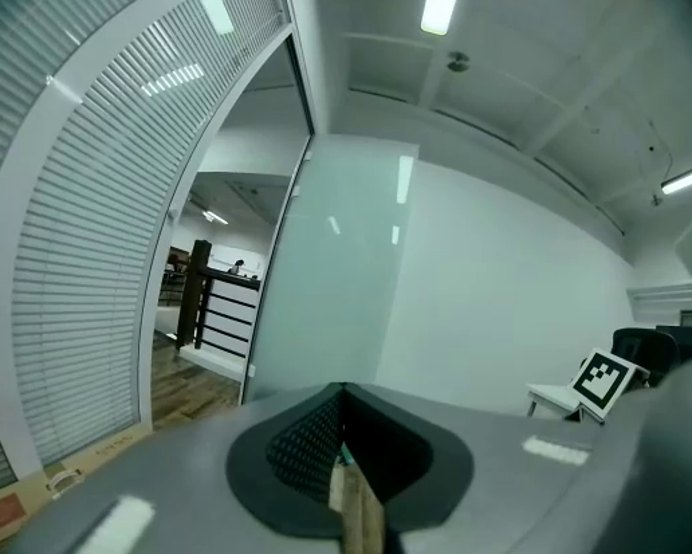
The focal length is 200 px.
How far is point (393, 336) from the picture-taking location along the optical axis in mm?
1595

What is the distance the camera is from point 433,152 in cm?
192.8

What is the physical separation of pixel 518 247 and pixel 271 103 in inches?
138.37

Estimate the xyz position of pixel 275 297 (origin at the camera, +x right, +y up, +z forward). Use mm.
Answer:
(-504, -143, 1389)

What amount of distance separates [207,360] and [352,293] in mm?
1688

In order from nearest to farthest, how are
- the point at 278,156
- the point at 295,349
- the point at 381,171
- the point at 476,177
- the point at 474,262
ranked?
1. the point at 295,349
2. the point at 381,171
3. the point at 474,262
4. the point at 476,177
5. the point at 278,156

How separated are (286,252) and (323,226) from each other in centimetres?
33.6

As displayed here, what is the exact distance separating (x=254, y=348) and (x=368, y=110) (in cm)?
283.3

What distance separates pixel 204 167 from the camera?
7.124 feet

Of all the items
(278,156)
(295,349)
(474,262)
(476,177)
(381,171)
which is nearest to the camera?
(295,349)

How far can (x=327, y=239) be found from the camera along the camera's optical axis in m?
1.413

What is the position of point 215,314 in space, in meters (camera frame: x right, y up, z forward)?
(-1.436, -0.407, 1.957)

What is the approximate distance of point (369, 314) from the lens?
129.9 centimetres

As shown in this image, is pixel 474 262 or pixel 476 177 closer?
pixel 474 262

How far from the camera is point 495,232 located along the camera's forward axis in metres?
1.647

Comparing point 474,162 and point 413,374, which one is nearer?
point 413,374

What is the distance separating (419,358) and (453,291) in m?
0.641

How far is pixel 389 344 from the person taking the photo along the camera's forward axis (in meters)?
1.589

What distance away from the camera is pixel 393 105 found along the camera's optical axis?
2.082 metres

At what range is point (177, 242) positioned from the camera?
13.426 feet

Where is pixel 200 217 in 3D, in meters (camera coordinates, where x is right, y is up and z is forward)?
(-3.477, 1.444, 4.117)

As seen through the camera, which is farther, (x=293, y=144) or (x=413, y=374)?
(x=293, y=144)

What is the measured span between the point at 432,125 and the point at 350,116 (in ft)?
3.234
